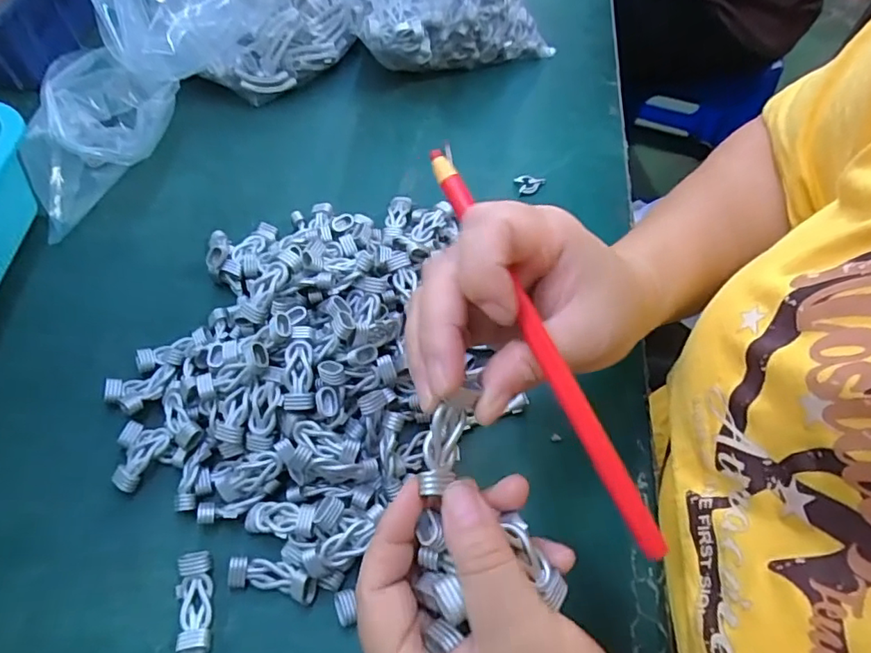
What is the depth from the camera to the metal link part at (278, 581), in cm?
27.1
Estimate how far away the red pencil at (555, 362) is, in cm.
20.4
